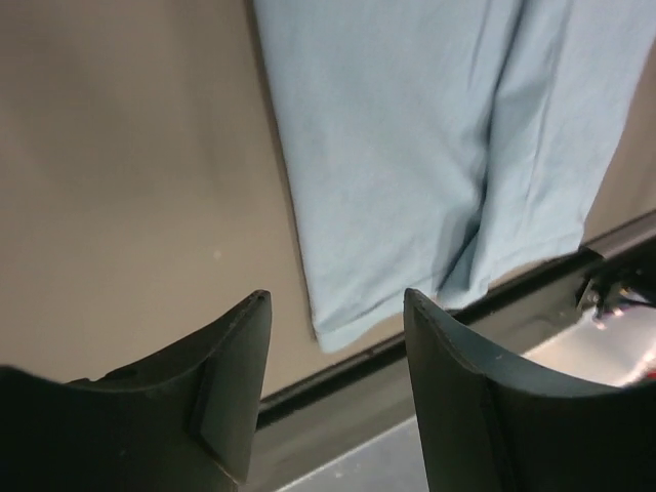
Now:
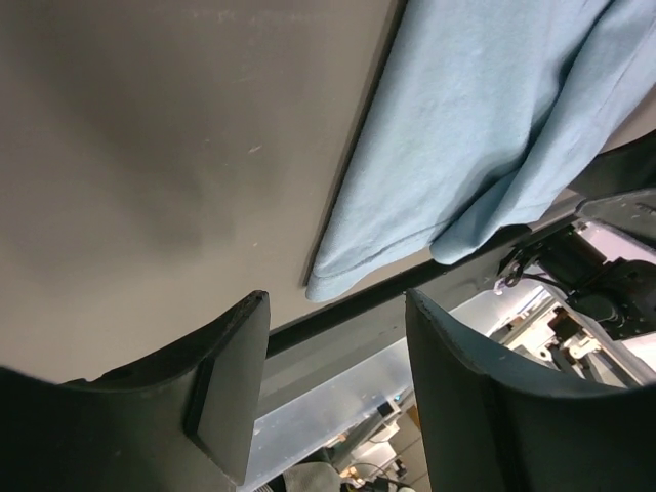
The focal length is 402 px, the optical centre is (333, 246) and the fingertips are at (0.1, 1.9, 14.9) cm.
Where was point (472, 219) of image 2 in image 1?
[463, 267]
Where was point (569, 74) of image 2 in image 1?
[491, 136]
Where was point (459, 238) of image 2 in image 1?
[457, 285]
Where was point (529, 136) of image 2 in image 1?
[480, 190]
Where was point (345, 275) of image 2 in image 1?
[344, 329]
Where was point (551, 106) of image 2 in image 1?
[489, 163]
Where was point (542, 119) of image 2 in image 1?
[487, 174]
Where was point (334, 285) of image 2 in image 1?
[336, 338]
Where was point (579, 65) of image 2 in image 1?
[495, 128]
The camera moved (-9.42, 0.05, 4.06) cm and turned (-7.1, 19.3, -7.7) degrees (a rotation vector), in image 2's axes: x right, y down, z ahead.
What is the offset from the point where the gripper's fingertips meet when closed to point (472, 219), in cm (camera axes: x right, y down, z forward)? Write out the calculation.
Match in image 1: (463, 267)
Lens distortion: small
Corrected for the turn = (463, 267) rotated by (7.1, -19.3, 7.7) degrees = (323, 225)
Shift in x = 323 - 472 = -149 px
Pixels from centre = 323 - 333 = -10 px
Depth = (focal length * move right - pixels from centre * move ahead) / shift = (402 * (-9.42) - (-10) * 4.06) / (-149) = (-3786.84 - (-40.6)) / (-149) = -3746.24 / (-149) = 25.1 cm
Right of the camera = (x - centre x) * depth / focal length = (472 - 333) * 25.1 / 402 = 8.7 cm
Down from the camera = (y - centre y) * depth / focal length = (219 - 246) * 25.1 / 402 = -1.7 cm
From the fingertips = (right, down, depth) - fingertips = (8.7, -1.7, 25.1) - (0.1, 1.9, 14.9) = (8.6, -3.6, 10.2) cm
Between the fingers? no
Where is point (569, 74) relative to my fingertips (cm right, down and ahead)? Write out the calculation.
Match in image 1: (491, 136)
Lens distortion: small
Corrected for the turn = (491, 136) rotated by (7.1, -19.3, 7.7) degrees = (367, 104)
Shift in x = 367 - 569 = -202 px
Pixels from centre = 367 - 333 = 34 px
Depth = (focal length * move right - pixels from centre * move ahead) / shift = (402 * (-9.42) - 34 * 4.06) / (-202) = (-3786.84 - 138.04) / (-202) = -3924.88 / (-202) = 19.4 cm
Right of the camera ≈ 11.5 cm
Down from the camera ≈ -8.5 cm
From the fingertips = (right, down, depth) - fingertips = (11.5, -8.5, 19.4) - (0.1, 1.9, 14.9) = (11.4, -10.4, 4.5) cm
Between the fingers? no
